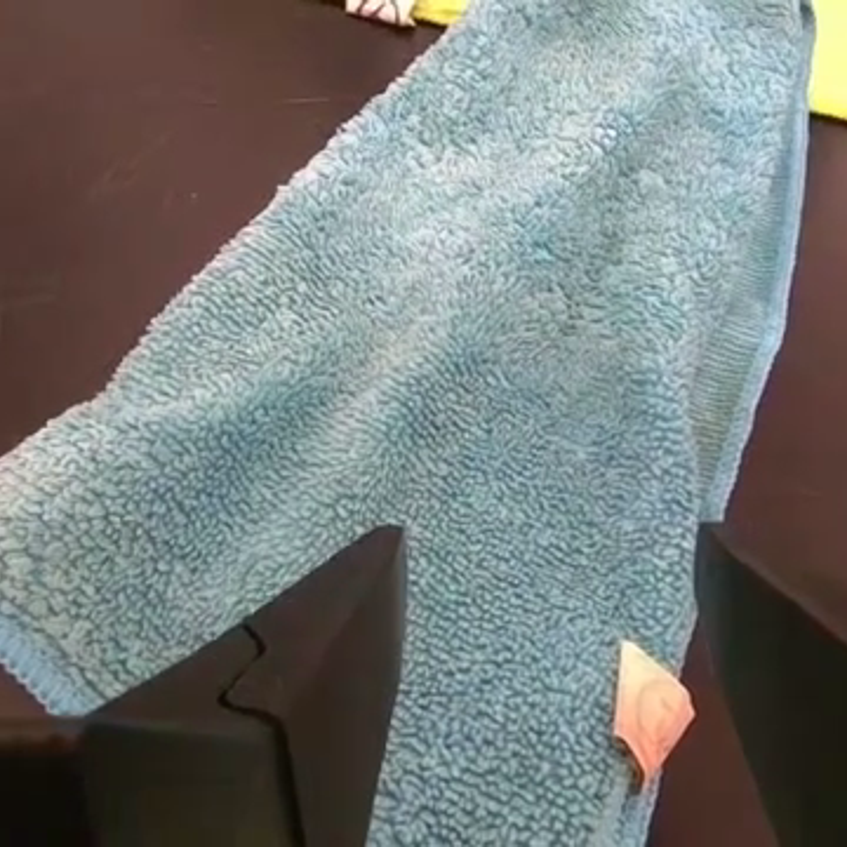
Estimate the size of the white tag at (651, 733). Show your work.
Real span ≈ 2.2 cm
Endpoints: (646, 782), (660, 663)
Apparent span = √((660 - 646)² + (782 - 663)²) = 120 px
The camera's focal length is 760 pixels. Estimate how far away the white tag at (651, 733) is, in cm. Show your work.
Distance = focal length · real span / apparent span = 760 · 2.2 / 120 = 13.9 cm
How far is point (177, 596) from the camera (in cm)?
14.1
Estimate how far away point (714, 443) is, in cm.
18.7
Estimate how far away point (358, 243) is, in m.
0.19
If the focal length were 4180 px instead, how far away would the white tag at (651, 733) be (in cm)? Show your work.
Distance = focal length · real span / apparent span = 4180 · 2.2 / 120 = 76.6 cm
